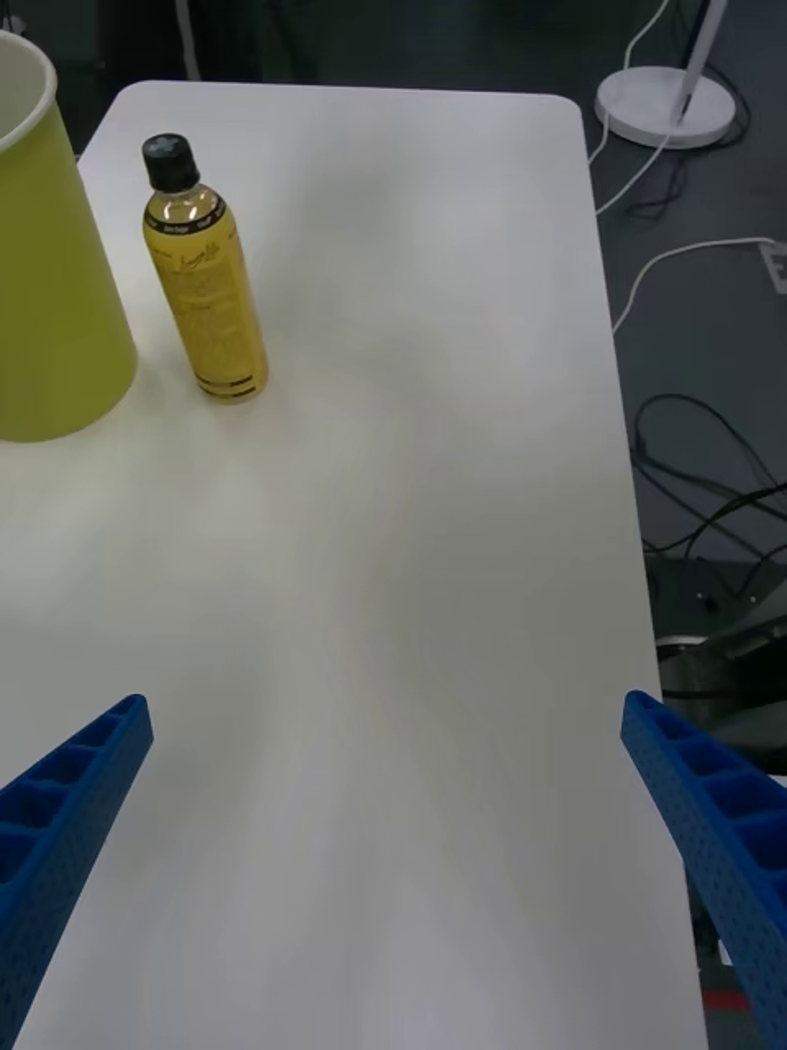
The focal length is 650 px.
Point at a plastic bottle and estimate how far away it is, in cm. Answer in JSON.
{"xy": [205, 271], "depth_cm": 44.4}
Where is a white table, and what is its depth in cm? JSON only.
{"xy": [395, 542], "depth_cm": 47.9}
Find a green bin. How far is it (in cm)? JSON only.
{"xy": [51, 279], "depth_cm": 44.0}
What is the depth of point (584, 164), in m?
0.733
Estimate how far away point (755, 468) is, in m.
1.517
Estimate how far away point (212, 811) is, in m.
0.391
